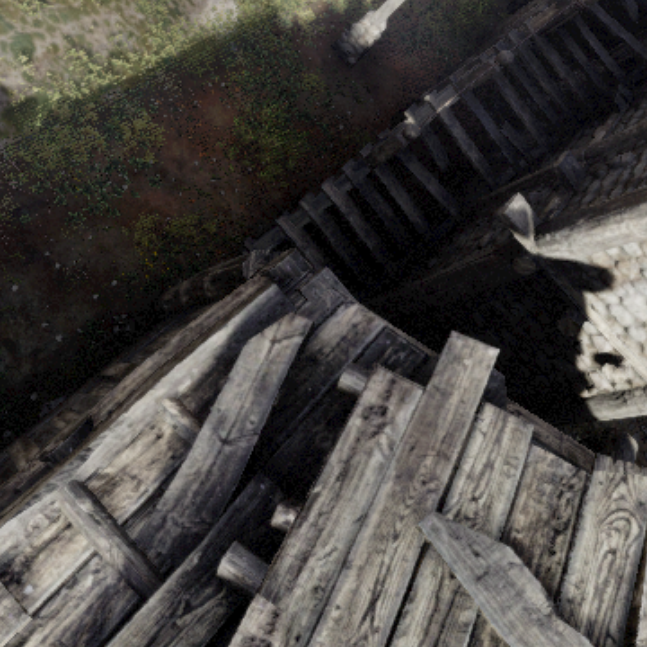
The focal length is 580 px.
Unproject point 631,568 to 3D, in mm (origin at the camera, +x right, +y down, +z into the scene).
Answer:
(1877, 1452, 3893)

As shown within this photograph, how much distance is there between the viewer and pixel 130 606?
13.2 feet

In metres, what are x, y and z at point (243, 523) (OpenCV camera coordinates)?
(-0.54, 1.30, 4.13)

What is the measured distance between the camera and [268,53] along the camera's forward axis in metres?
12.6

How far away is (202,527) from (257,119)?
9762mm

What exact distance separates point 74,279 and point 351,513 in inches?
296

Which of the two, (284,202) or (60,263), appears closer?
(60,263)

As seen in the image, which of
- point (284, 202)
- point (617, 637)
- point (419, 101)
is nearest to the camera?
point (617, 637)

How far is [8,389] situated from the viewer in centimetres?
889

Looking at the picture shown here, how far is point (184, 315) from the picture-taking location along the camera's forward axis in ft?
25.7

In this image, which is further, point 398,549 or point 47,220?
point 47,220

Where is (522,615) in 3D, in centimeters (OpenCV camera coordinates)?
(113, 163, 368)

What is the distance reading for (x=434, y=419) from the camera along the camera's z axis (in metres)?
4.27

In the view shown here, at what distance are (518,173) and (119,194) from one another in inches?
303

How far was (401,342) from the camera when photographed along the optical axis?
5308mm

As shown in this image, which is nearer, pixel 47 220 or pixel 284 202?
pixel 47 220

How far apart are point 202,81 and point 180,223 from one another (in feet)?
11.1

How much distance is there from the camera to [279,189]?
1205cm

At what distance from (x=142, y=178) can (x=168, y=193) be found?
1.78 ft

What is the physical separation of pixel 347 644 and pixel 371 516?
68cm

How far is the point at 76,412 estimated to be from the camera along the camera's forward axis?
6343 millimetres

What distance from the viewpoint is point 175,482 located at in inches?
172

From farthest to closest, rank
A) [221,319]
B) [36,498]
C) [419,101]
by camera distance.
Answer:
[419,101] → [221,319] → [36,498]
